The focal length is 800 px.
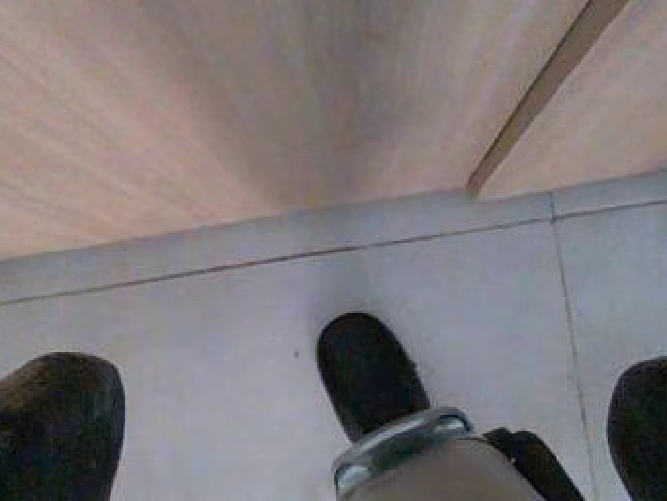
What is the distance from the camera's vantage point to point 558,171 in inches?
21.94

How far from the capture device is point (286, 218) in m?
0.647

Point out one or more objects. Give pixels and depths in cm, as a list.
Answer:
- floor [196, 366]: 64.5 cm
- wooden cabinet [120, 36]: 24.7 cm

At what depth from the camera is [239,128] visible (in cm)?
36.6

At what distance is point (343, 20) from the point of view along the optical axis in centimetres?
26.3

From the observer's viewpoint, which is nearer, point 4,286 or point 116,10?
point 116,10

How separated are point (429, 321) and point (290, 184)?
183mm

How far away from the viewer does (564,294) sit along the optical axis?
636mm

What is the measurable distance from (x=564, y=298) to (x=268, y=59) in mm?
419

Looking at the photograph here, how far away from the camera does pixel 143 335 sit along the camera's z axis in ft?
2.125

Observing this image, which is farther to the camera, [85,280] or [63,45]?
[85,280]

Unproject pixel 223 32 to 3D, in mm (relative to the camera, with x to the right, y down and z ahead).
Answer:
(-34, -68, 257)

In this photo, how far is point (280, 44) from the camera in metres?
0.273

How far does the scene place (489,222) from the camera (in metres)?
0.643

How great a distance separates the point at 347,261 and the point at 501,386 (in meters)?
0.159

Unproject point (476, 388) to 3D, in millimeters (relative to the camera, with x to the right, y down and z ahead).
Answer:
(114, 111, 635)

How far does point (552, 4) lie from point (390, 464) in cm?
17.1
